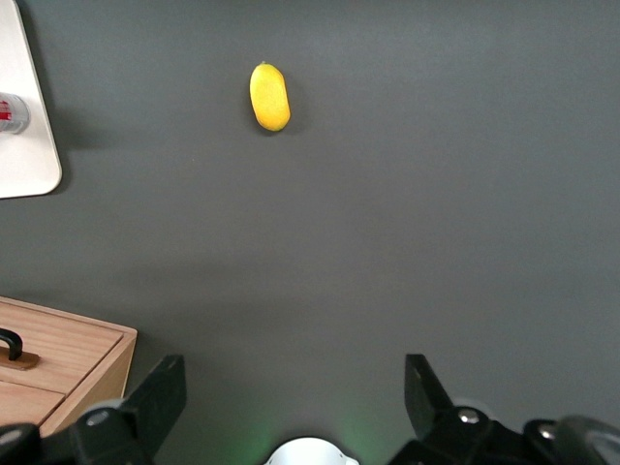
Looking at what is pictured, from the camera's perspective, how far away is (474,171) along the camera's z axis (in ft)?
1.83

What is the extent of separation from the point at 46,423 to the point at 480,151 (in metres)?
0.64

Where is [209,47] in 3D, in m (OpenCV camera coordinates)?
(-0.140, -0.248, 0.496)

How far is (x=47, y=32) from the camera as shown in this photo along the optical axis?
18.87 inches

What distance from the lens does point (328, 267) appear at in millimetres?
580

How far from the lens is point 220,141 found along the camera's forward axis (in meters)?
0.53

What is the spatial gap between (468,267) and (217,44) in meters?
0.50

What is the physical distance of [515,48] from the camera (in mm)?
520

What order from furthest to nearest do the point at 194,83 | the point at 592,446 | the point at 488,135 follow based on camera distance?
1. the point at 488,135
2. the point at 194,83
3. the point at 592,446

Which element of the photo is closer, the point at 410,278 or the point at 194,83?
the point at 194,83

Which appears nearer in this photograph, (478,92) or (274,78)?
(274,78)

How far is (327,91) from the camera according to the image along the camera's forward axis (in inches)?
20.39

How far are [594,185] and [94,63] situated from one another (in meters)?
0.75

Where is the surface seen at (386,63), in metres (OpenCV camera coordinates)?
(0.099, -0.235, 0.514)

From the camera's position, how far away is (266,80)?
1.534 ft

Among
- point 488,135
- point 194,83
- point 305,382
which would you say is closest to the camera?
point 194,83

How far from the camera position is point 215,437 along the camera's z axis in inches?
25.27

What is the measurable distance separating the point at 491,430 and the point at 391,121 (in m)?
0.49

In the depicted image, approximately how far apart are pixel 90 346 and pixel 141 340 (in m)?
0.08

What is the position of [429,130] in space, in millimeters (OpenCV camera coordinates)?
(167, -149, 539)

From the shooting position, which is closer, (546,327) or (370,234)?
(370,234)

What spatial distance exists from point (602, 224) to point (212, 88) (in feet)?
2.08

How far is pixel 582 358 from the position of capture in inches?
25.68
